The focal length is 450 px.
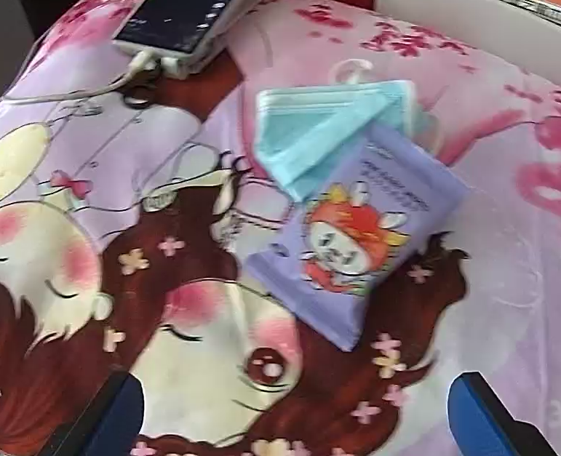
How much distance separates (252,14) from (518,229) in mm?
265

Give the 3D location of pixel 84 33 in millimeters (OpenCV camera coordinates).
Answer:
(-160, -160, 316)

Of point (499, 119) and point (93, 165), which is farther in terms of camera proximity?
point (499, 119)

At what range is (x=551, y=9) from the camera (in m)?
0.32

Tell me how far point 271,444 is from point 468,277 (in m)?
0.13

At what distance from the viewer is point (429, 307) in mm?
211

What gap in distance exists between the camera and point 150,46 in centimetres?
29.0

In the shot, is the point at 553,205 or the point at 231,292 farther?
the point at 553,205

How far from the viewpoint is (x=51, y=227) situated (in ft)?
0.73

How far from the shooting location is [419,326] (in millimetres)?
207

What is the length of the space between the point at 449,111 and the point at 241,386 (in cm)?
22.0

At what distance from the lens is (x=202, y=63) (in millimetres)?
309

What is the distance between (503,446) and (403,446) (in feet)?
0.37

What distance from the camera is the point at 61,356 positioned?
19.8cm

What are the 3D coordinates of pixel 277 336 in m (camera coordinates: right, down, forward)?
(-0.001, 0.051, 0.207)

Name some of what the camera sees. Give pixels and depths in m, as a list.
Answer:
- blanket (550, 282): 0.218 m
- blue masks (324, 129): 0.234 m
- tissue pack (353, 238): 0.207 m

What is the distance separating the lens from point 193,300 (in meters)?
0.21

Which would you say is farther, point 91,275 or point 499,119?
point 499,119
